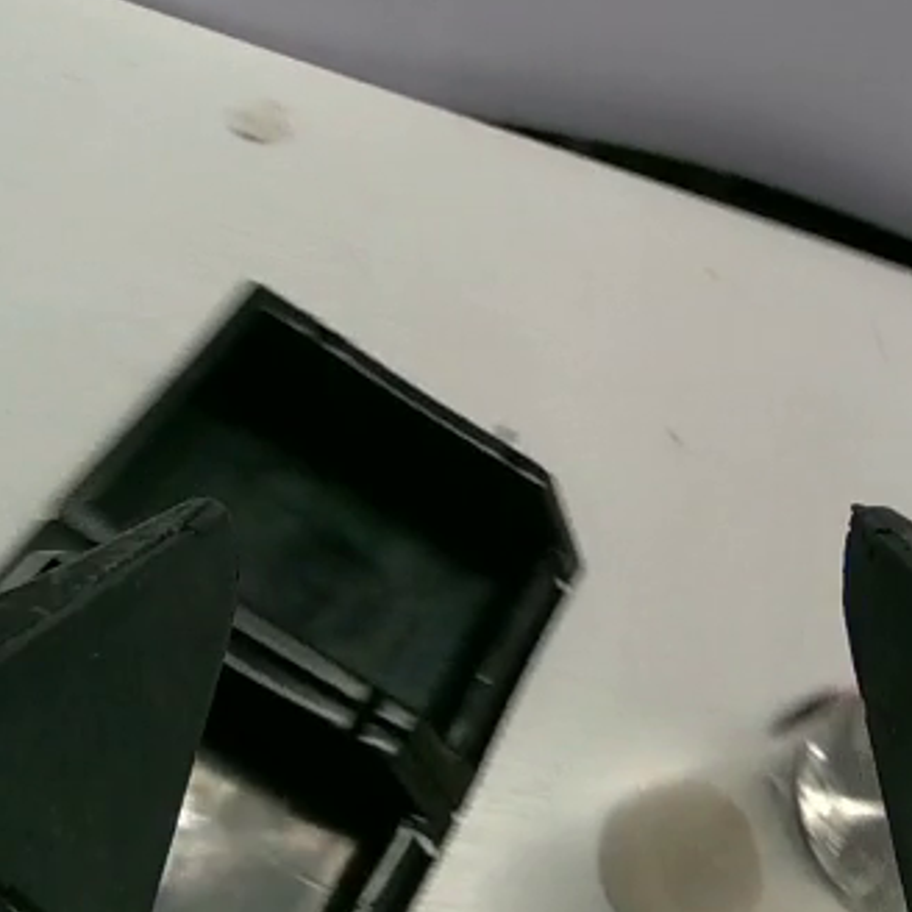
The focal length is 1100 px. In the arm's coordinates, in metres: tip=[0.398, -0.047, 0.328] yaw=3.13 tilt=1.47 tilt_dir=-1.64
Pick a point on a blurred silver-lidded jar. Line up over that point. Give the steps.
Blurred silver-lidded jar: pixel (685, 857)
Where the gripper would land: (193, 876)
Error right in the picture ≈ 0.192 m
Error up in the picture ≈ 0.018 m
Picture right, in the arm's axes = (cos(yaw), sin(yaw)) = (cos(3.13), sin(3.13)) = (-1.000, 0.012)
Picture up, in the arm's axes = (-sin(yaw), cos(yaw)) = (-0.012, -1.000)
Move = error right × picture right + error up × picture up = 0.192 × (-1.000, 0.012) + 0.018 × (-0.012, -1.000) = (-0.192, -0.016) m
Target = tip + move = (0.398, -0.047) + (-0.192, -0.016) = (0.206, -0.063) m
Distance to move = √((-0.192)² + (-0.016)²) = 0.193 m
Already lined up (within 0.02 m)? 0.193 ≥ 0.02, so no
